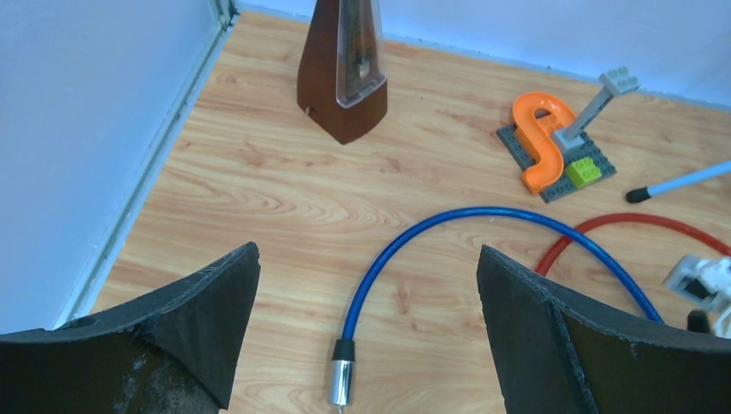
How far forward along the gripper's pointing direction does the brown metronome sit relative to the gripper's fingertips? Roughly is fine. 31cm
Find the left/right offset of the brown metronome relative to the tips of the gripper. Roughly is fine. left: 4cm
